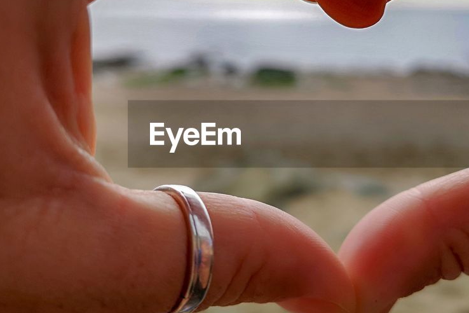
**Question:** Camera-to-silver ring near column 196, row 249 range? Report lengths in cm. Roughly is fine.
**Answer:** Estimated at 16 cm.

**Question:** Looking at this photo, what's the depth of the spot at pixel column 108, row 291? Report lengths in cm. Roughly is fine.
**Answer:** About 15 cm.

**Question:** Please compute the straight-line distance between the spot at pixel column 85, row 215 and the spot at pixel column 206, row 263. Report lengths in cm. Roughly is fine.
**Answer:** Roughly 2 cm.

**Question:** Need depth of the spot at pixel column 85, row 215 from the camera. Report lengths in cm. Roughly is fine.
**Answer:** Roughly 15 cm.

**Question:** How far does the spot at pixel column 206, row 263 lie from the point of view of this shot? Report lengths in cm. Roughly is fine.
**Answer:** 16 cm.

**Question:** Estimate the distance between the camera and the spot at pixel column 7, row 283. Report lengths in cm. Roughly is fine.
**Answer:** The camera is 15 cm from the spot at pixel column 7, row 283.

